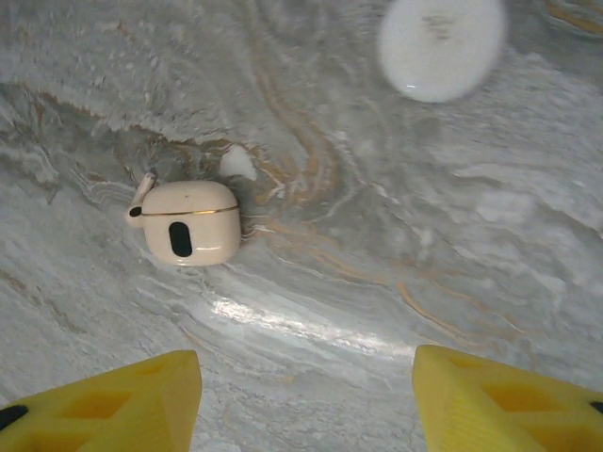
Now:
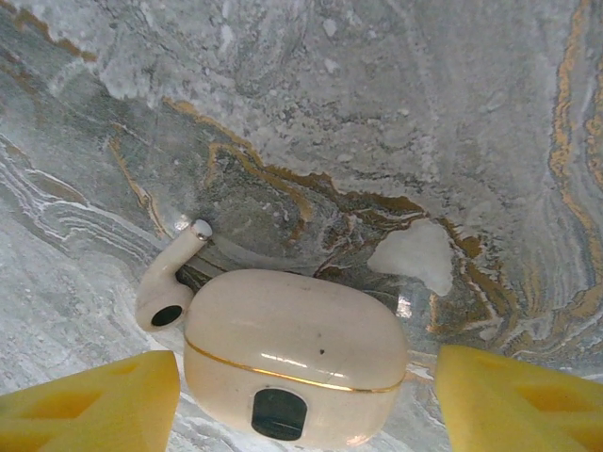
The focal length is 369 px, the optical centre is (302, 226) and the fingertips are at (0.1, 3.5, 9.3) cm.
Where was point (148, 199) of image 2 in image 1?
[130, 170]
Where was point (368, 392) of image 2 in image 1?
[211, 212]
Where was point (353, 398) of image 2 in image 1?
[205, 217]
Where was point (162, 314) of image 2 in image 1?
[134, 210]
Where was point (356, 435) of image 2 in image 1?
[213, 242]
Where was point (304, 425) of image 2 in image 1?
[191, 240]
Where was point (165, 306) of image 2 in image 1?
[134, 206]
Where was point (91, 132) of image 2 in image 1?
[106, 147]
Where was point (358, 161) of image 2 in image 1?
[201, 128]
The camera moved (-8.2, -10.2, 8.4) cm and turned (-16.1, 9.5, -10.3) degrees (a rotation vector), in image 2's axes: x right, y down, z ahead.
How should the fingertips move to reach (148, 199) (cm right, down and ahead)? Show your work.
Same point in image 1: (130, 170)
Lens distortion: small
With the camera's turn undone = (130, 170) rotated by (16.1, -9.5, 10.3) degrees = (51, 0)
Parallax in y = 0 - 199 = -199 px
Pixels from centre = 0 - 226 = -226 px
Depth = (focal length * move down - pixels from centre * move ahead) / parallax = (369 * (-10.2) - (-226) * 8.4) / (-199) = (-3763.8 - (-1898.4)) / (-199) = -1865.4 / (-199) = 9.4 cm
Right of the camera = (x - centre x) * depth / focal length = (148 - 302) * 9.4 / 369 = -3.9 cm
Down from the camera = (y - centre y) * depth / focal length = (199 - 226) * 9.4 / 369 = -0.7 cm
From the fingertips = (right, down, depth) - fingertips = (-3.9, -0.7, 9.4) - (0.1, 3.5, 9.3) = (-4.0, -4.2, 0.1) cm
If I closed now, would that point be between the fingertips? no
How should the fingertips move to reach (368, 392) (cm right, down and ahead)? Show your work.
Same point in image 1: (211, 212)
Lens distortion: small
With the camera's turn undone = (211, 212) rotated by (16.1, -9.5, 10.3) degrees = (149, 76)
Parallax in y = 76 - 392 = -316 px
Pixels from centre = 76 - 226 = -150 px
Depth = (focal length * move down - pixels from centre * move ahead) / parallax = (369 * (-10.2) - (-150) * 8.4) / (-316) = (-3763.8 - (-1260)) / (-316) = -2503.8 / (-316) = 7.9 cm
Right of the camera = (x - centre x) * depth / focal length = (368 - 302) * 7.9 / 369 = 1.4 cm
Down from the camera = (y - centre y) * depth / focal length = (392 - 226) * 7.9 / 369 = 3.6 cm
From the fingertips = (right, down, depth) - fingertips = (1.4, 3.6, 7.9) - (0.1, 3.5, 9.3) = (1.3, 0.1, -1.4) cm
If I closed now, would that point be between the fingertips? yes
